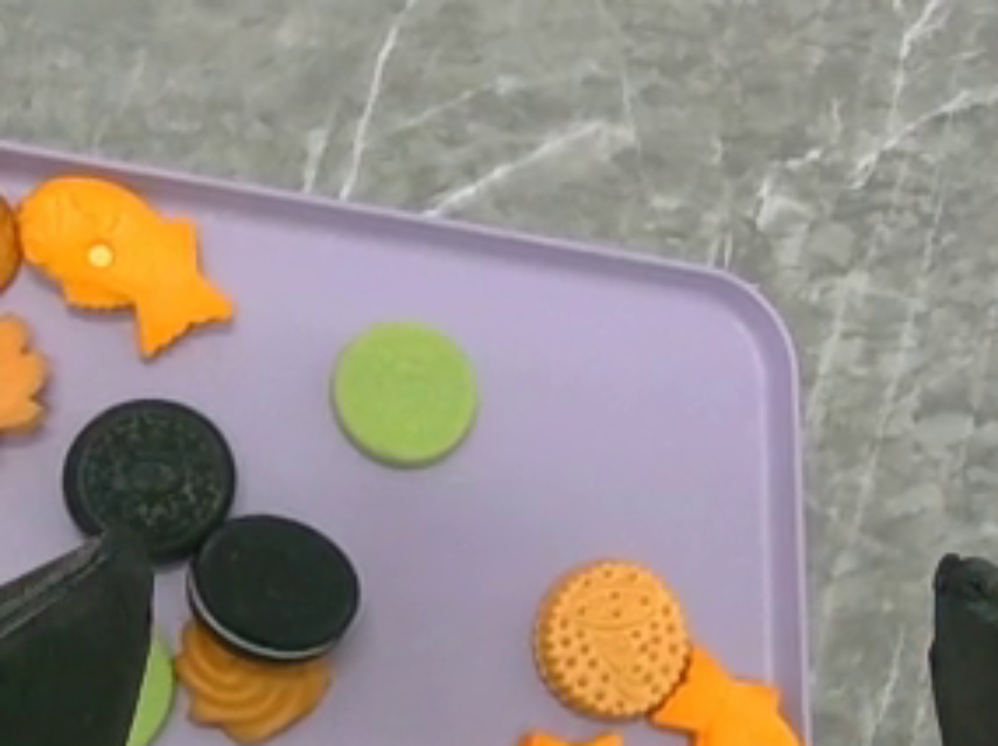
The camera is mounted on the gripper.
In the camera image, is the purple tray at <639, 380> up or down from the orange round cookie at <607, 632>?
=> up
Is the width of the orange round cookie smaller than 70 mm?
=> Yes
